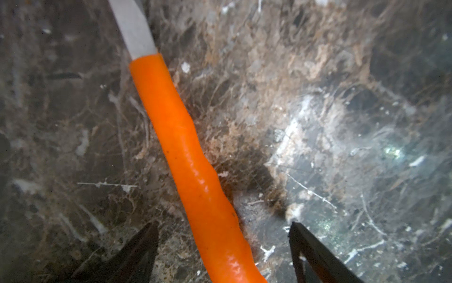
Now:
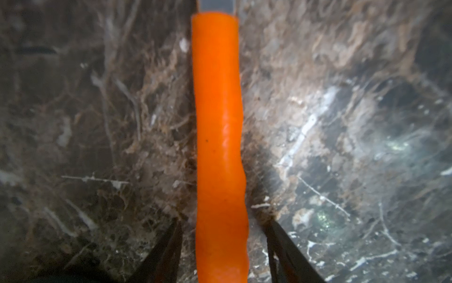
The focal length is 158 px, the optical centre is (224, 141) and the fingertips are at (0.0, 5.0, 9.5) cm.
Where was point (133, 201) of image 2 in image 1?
[140, 203]
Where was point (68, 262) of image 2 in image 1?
[77, 269]
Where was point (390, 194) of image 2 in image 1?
[369, 186]
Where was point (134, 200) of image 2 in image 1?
[141, 202]
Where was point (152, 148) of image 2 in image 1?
[158, 154]
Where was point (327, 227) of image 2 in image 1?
[317, 221]
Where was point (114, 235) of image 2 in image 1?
[122, 238]
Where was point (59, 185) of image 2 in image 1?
[75, 191]
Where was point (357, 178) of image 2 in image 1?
[338, 173]
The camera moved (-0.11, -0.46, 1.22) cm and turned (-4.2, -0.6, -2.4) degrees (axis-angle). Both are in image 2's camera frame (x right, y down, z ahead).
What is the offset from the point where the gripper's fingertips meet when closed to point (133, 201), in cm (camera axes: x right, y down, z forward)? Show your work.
In image 1: (140, 203)
Lens distortion: small
Without the rotation = (140, 203) rotated by (4.2, 0.6, 2.4) degrees = (142, 186)
Disparity in y = 186 − 201 = -15 px
Pixels from centre = 186 − 141 = 45 px
Depth = (focal length × move down − pixels from centre × move ahead) ÷ disparity = (158 × (-0.46) − 45 × 1.22) ÷ (-15) = (-72.68 − 54.9) ÷ (-15) = -127.58 ÷ (-15) = 8.5 cm
Right of the camera ≈ -4.9 cm
Down from the camera ≈ 3.0 cm
Offset = (right, down, depth) − fingertips = (-4.9, 3.0, 8.5) − (0.0, 5.0, 9.5) = (-4.9, -2.0, -1.0) cm
If I closed now, would that point be between the fingertips? no
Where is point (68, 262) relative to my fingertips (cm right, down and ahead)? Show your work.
In image 1: (77, 269)
Lens distortion: small
Without the rotation = (77, 269) rotated by (4.2, 0.6, 2.4) degrees = (83, 244)
Disparity in y = 244 − 262 = -18 px
Pixels from centre = 244 − 141 = 103 px
Depth = (focal length × move down − pixels from centre × move ahead) ÷ disparity = (158 × (-0.46) − 103 × 1.22) ÷ (-18) = (-72.68 − 125.66) ÷ (-18) = -198.34 ÷ (-18) = 11.0 cm
Right of the camera ≈ -10.9 cm
Down from the camera ≈ 7.9 cm
Offset = (right, down, depth) − fingertips = (-10.9, 7.9, 11.0) − (0.0, 5.0, 9.5) = (-10.9, 2.9, 1.5) cm
If I closed now, would that point be between the fingertips? no
